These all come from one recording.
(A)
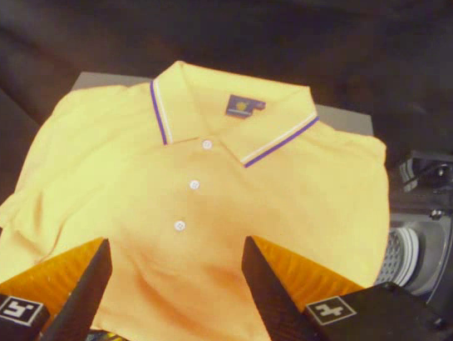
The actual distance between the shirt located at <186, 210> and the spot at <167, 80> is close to 15 cm.
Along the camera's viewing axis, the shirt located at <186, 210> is 22 cm out.
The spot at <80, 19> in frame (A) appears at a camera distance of 52 cm.
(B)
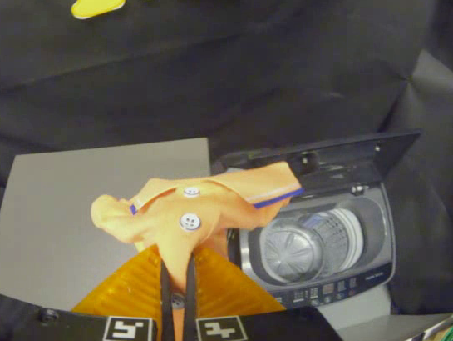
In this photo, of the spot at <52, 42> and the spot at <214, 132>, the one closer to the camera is the spot at <52, 42>.
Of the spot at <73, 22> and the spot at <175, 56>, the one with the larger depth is the spot at <175, 56>.
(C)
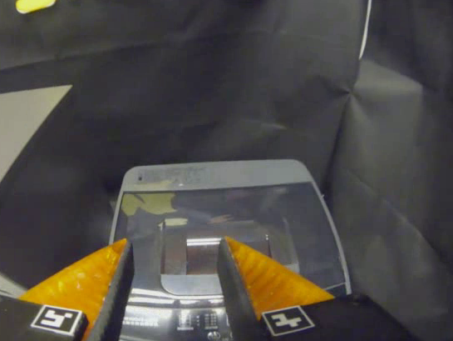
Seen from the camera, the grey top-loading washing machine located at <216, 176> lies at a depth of 46 cm.
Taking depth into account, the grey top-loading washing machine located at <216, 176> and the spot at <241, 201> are 7 cm apart.
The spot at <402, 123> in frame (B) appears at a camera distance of 77 cm.
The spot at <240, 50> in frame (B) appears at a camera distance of 62 cm.
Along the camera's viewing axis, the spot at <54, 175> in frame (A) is 22 cm out.
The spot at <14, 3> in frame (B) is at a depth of 29 cm.
